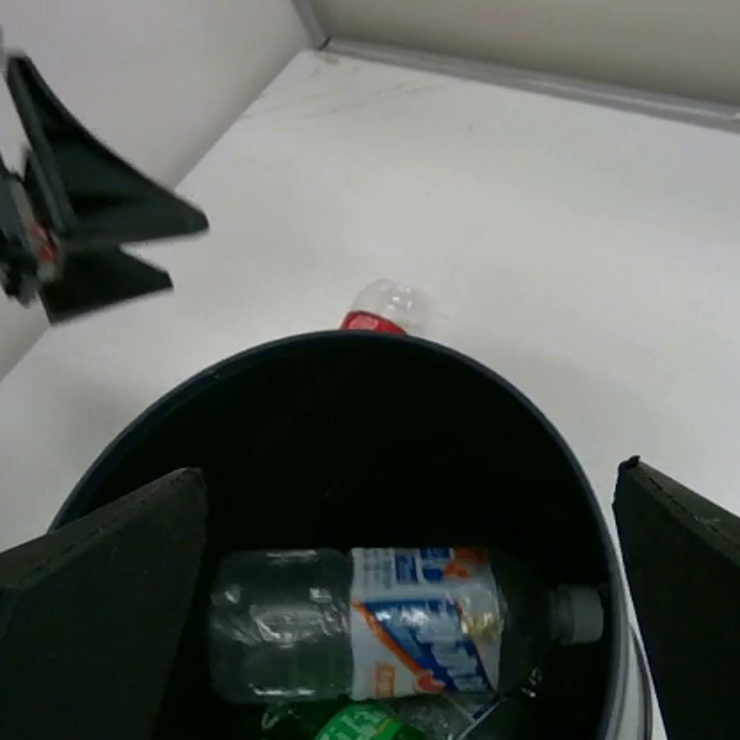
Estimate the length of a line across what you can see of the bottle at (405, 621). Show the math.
Real size ~ 6.8 cm
Edge pixels: (403, 549), (407, 694)
Size in pixels = sqrt((407 - 403)**2 + (694 - 549)**2) = 145 px
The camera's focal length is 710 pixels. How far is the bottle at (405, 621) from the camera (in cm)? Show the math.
Distance = focal length * real size / size in pixels = 710 * 6.8 / 145 = 33.3 cm
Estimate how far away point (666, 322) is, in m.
0.540
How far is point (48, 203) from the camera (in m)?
0.336
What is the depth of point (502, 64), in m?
0.758
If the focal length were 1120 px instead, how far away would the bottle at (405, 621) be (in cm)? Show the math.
Distance = focal length * real size / size in pixels = 1120 * 6.8 / 145 = 52.5 cm
